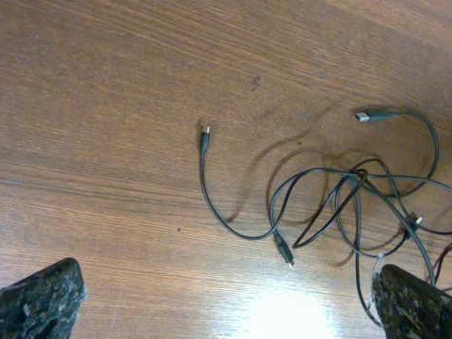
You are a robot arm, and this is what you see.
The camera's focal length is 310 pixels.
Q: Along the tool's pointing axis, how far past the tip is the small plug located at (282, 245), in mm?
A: Close to 213 millimeters.
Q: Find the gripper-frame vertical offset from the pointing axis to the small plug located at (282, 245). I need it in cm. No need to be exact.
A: It's 17 centimeters down in the gripper's frame.
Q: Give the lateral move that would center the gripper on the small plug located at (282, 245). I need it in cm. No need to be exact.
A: 5 centimeters to the right, roughly.
